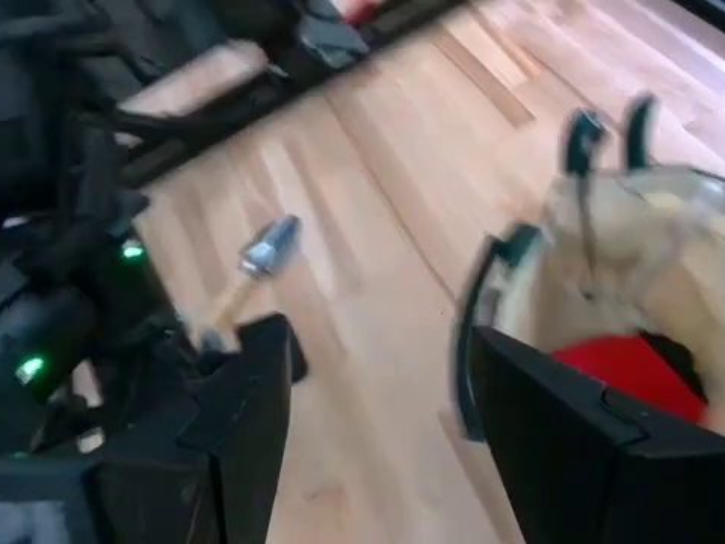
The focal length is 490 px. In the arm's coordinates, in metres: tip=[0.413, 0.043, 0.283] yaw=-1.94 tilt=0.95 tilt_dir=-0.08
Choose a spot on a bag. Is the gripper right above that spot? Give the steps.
Bag: at (662, 302)
Where the gripper would land: (514, 493)
Offset right in the picture ~ 0.119 m
Offset up in the picture ~ 0.111 m
Picture right, in the arm's axes = (cos(yaw), sin(yaw)) = (cos(-1.94), sin(-1.94)) = (-0.361, -0.933)
Picture up, in the arm's axes = (-sin(yaw), cos(yaw)) = (0.933, -0.361)
Move = offset right * picture right + offset up * picture up = 0.119 * (-0.361, -0.933) + 0.111 * (0.933, -0.361) = (0.061, -0.151) m
New position = tip + move = (0.413, 0.043) + (0.061, -0.151) = (0.474, -0.108) m
Distance to move = sqrt(0.061**2 + (-0.151)**2) = 0.163 m
Lined up (within 0.02 m)? 0.163 >= 0.02, so no
